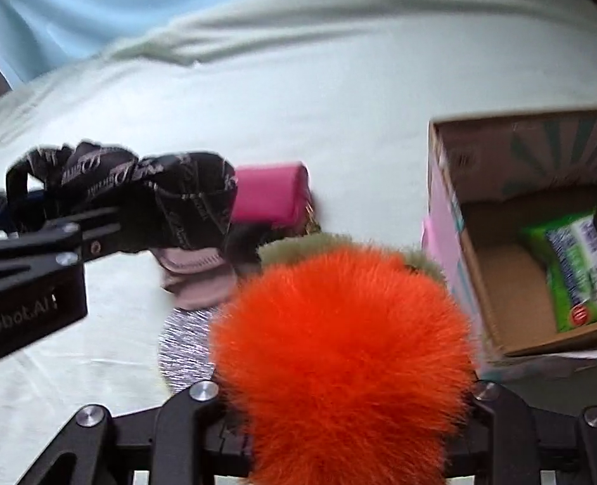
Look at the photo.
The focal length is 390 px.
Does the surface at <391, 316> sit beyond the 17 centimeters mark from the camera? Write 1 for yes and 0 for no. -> 0
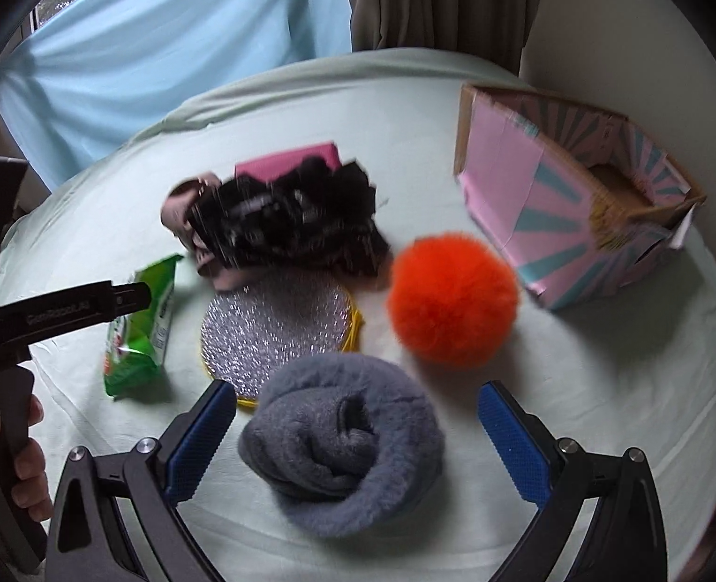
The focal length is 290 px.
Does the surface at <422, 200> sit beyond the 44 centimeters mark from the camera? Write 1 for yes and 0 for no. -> 0
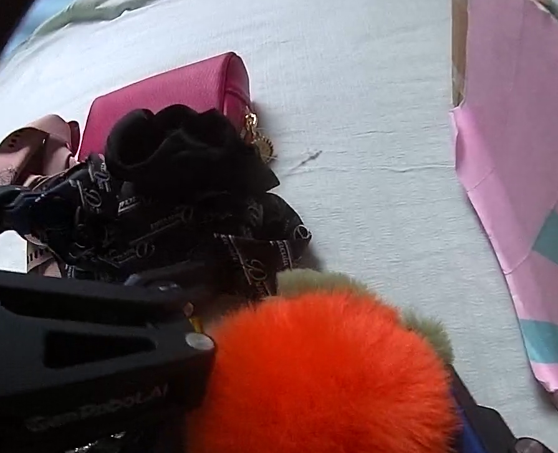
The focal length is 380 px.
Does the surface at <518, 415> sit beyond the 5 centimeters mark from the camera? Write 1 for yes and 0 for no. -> 1
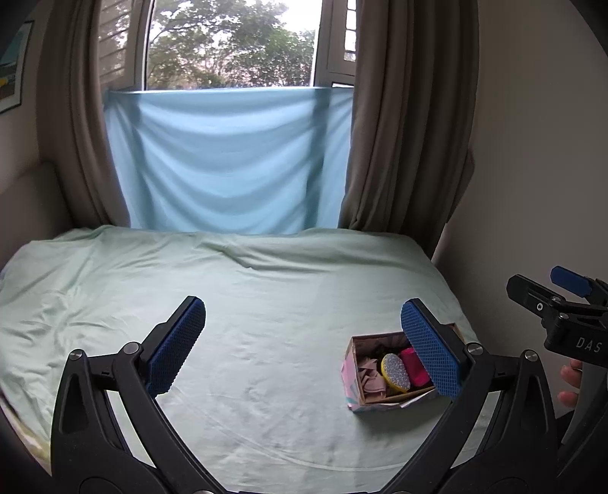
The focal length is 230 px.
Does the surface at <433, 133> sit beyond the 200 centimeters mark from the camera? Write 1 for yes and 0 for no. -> 0
